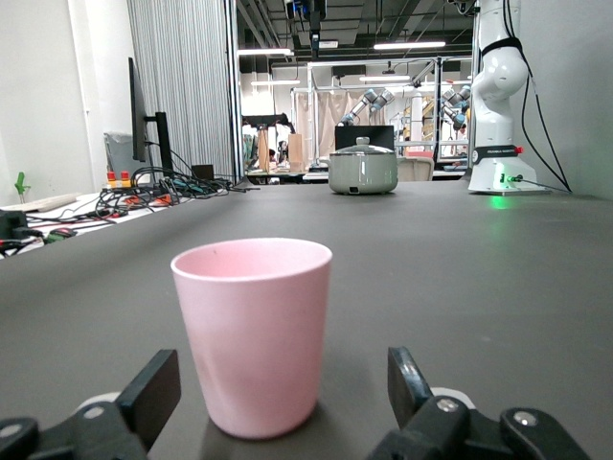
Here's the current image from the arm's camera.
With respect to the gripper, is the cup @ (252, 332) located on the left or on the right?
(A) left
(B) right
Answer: A
